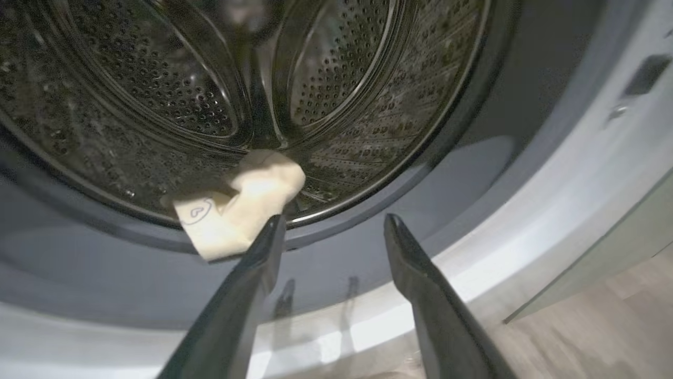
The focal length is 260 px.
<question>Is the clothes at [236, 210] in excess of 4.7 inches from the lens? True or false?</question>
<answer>True</answer>
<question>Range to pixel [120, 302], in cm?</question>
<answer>16.3</answer>
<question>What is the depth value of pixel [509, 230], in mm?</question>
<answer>207</answer>
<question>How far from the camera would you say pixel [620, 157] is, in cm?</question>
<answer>15.8</answer>
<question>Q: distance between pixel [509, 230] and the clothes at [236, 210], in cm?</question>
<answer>21.7</answer>
